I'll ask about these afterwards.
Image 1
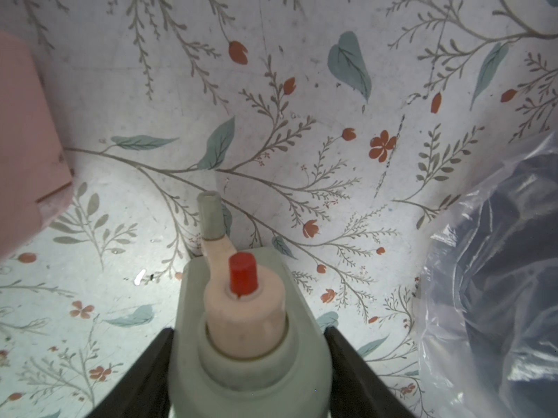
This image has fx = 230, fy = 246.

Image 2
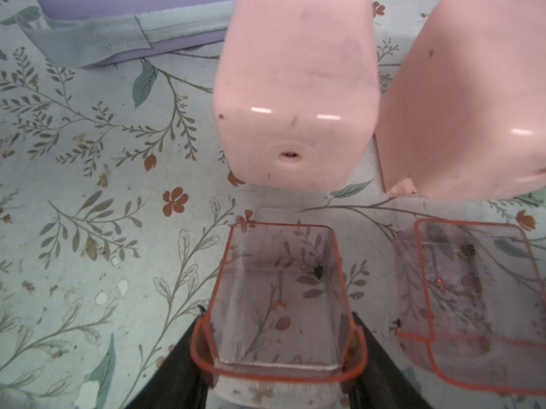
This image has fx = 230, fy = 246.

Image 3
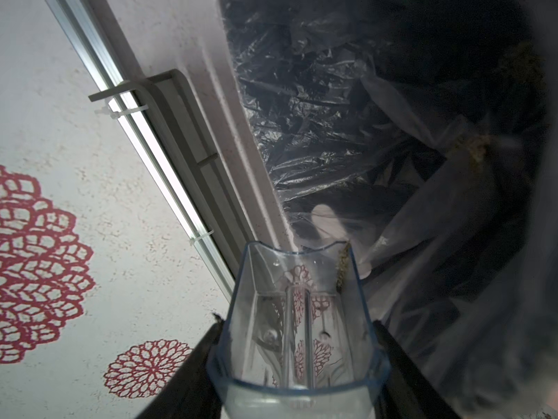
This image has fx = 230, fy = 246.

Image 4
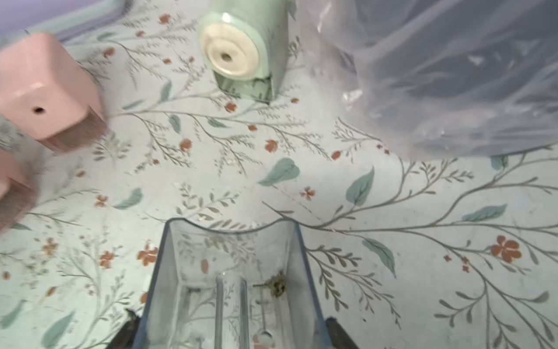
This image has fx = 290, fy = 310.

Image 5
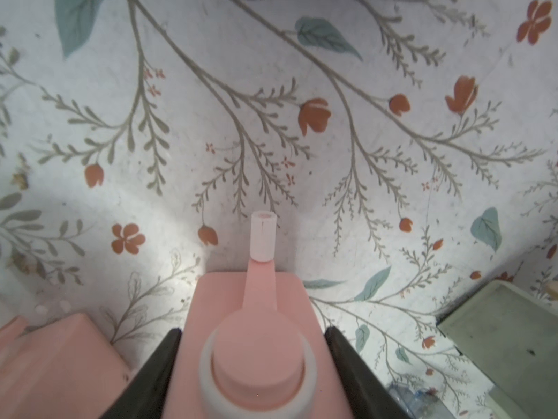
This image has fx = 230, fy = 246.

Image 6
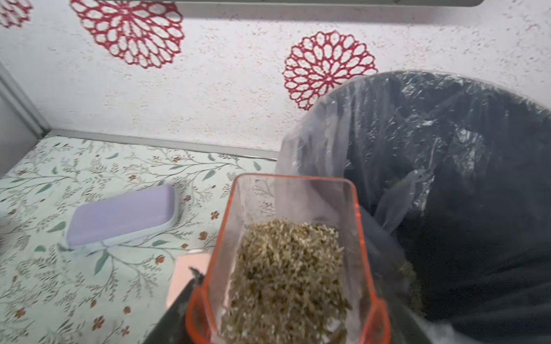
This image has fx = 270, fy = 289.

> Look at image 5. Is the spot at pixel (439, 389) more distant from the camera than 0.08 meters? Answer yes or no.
yes
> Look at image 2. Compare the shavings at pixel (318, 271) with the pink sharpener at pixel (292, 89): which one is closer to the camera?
It looks like the pink sharpener is nearer.
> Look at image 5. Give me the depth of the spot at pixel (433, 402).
Roughly 0.192 meters from the viewpoint.
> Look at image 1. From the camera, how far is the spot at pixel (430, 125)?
0.145 meters or so.
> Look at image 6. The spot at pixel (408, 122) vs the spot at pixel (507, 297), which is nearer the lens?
The spot at pixel (507, 297) is nearer the lens.
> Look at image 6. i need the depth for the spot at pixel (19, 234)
I'd say 0.536 meters.
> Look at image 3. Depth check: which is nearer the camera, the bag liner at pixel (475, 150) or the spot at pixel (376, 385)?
The spot at pixel (376, 385) is nearer the lens.
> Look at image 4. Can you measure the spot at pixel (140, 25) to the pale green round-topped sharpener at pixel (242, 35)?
They're about 0.214 meters apart.
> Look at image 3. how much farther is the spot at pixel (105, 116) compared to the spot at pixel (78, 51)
Roughly 0.057 meters.
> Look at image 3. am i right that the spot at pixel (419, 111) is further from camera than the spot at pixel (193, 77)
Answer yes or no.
no
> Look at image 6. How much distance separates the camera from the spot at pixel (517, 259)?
Roughly 0.225 meters from the viewpoint.
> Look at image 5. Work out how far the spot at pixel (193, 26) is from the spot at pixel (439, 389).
Looks like 0.272 meters.
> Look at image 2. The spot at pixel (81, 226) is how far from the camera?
Roughly 0.139 meters.
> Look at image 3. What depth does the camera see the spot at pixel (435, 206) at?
0.139 meters.
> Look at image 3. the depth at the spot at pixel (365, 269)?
That's 0.180 meters.
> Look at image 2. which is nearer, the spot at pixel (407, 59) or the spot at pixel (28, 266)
It's the spot at pixel (407, 59).
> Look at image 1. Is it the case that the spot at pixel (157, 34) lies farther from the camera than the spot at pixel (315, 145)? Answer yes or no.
no
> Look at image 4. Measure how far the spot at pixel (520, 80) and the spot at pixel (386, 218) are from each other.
I'd say 0.108 meters.
